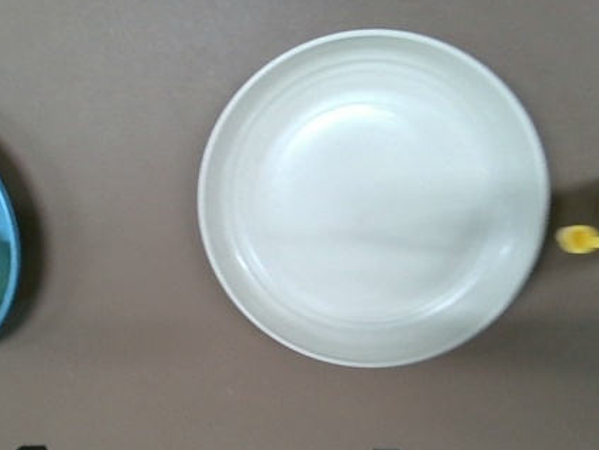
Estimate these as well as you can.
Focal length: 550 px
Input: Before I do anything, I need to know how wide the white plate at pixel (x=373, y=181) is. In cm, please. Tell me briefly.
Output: The width across the white plate at pixel (x=373, y=181) works out to 19.8 cm.
